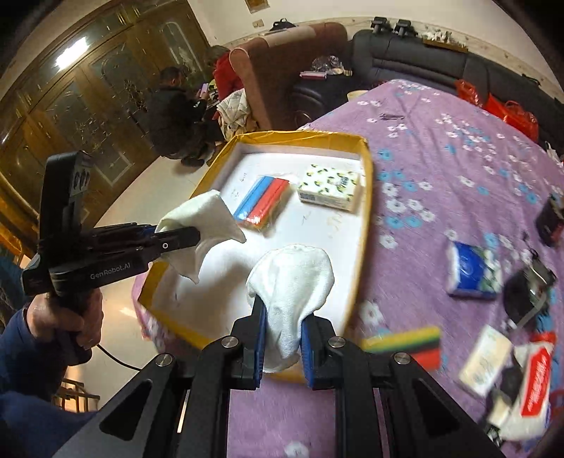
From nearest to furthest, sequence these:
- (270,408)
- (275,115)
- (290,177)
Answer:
(270,408) → (290,177) → (275,115)

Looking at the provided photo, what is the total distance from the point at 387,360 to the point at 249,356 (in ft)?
0.173

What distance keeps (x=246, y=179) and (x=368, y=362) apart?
0.318 m

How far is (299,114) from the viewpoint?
4.077 ft

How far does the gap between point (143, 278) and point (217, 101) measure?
201.0cm

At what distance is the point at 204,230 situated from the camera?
7.78 inches

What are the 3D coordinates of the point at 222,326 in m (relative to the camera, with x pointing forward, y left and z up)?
(0.224, 0.062, -0.093)

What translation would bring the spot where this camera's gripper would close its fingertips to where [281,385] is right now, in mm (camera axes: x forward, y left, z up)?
(52, -2, -104)

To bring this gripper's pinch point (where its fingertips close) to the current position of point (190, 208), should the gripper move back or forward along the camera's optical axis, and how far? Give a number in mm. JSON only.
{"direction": "forward", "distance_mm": 52}

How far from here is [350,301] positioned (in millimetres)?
173

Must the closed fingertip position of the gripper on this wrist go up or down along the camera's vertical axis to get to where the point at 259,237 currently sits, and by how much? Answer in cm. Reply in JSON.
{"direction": "up", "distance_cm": 4.4}

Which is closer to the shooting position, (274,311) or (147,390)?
(147,390)

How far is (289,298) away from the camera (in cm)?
10.6

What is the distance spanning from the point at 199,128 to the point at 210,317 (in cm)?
191.4

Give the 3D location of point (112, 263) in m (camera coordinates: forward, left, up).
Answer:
(0.118, 0.115, -0.014)

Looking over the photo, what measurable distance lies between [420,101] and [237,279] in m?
0.579

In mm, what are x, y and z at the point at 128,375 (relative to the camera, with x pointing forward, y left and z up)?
(1038, 1056, -929)

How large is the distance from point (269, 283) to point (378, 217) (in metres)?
0.194

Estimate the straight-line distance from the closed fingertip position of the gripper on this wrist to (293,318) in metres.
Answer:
0.029

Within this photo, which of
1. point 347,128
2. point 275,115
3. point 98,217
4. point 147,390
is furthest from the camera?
point 98,217

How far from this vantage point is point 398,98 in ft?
1.278

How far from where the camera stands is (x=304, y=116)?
122.9 centimetres

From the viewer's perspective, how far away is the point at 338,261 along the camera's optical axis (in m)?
0.232

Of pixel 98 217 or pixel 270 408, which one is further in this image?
pixel 98 217

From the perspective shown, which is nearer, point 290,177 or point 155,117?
point 290,177

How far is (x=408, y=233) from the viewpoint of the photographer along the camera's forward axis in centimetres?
22.8

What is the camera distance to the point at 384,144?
12.36 inches
